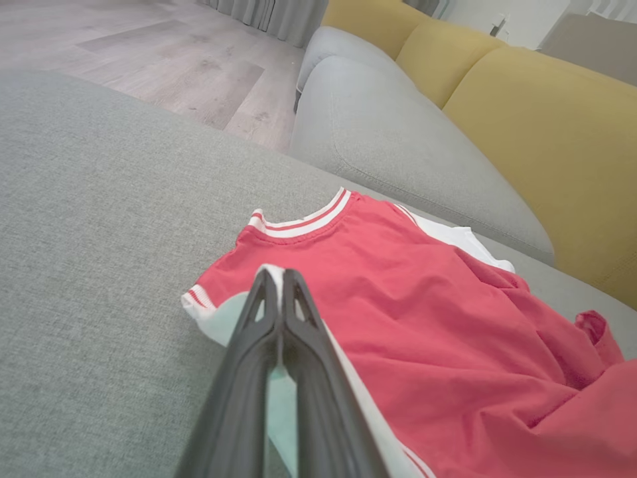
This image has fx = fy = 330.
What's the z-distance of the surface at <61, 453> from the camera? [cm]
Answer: 11.3 centimeters
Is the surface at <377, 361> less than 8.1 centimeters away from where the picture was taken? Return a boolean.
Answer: False
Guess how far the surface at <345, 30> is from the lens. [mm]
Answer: 2479 millimeters
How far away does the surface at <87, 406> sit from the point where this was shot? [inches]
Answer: 5.0 inches
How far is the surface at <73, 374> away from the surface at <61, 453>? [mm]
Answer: 33 millimeters
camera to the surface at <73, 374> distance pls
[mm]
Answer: 132 millimeters
